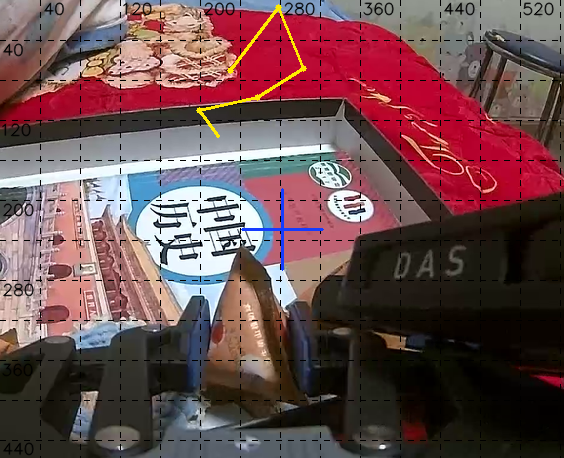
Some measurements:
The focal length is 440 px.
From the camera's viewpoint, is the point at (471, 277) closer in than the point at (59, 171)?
yes
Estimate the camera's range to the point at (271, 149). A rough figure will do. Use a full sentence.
The estimated depth of the point at (271, 149) from the camera is 32 centimetres.
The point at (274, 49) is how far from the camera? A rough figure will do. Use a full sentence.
The depth of the point at (274, 49) is 49 centimetres.
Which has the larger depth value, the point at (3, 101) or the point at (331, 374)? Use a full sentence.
Of the point at (3, 101) and the point at (331, 374), the more distant from the viewpoint is the point at (3, 101).
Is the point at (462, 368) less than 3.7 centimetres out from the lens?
no
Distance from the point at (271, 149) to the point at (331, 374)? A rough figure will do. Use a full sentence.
Going straight from the point at (331, 374) to the point at (271, 149) covers 24 centimetres.
